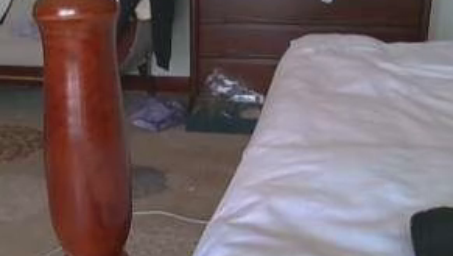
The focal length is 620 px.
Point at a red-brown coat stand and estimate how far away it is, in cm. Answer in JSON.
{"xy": [83, 74], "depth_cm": 63.7}
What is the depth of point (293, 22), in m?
3.036
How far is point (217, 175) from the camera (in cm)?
245.0
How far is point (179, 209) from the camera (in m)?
2.144
